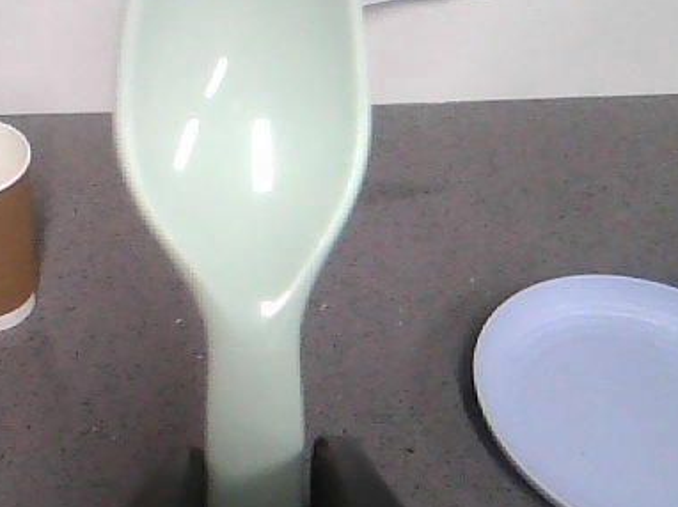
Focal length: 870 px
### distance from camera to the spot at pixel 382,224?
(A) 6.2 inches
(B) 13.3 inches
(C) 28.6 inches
C

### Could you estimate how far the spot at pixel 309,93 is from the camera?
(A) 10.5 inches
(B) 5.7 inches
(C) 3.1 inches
B

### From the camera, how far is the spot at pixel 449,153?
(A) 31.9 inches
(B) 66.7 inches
A

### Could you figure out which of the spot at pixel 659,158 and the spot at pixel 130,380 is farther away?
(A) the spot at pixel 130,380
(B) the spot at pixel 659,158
B

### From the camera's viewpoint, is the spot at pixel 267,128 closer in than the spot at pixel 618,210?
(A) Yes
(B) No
A

